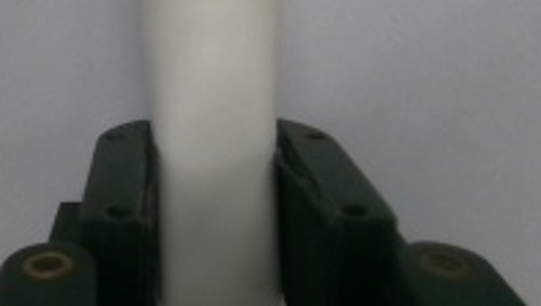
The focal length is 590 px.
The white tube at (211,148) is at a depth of 0.081m.
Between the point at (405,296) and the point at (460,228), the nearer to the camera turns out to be the point at (405,296).
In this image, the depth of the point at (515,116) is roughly 0.126m.
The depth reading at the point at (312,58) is 0.119m.
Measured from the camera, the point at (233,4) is 0.082m away.
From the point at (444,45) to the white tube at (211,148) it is 0.064m.
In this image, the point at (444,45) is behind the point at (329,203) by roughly 0.052m.
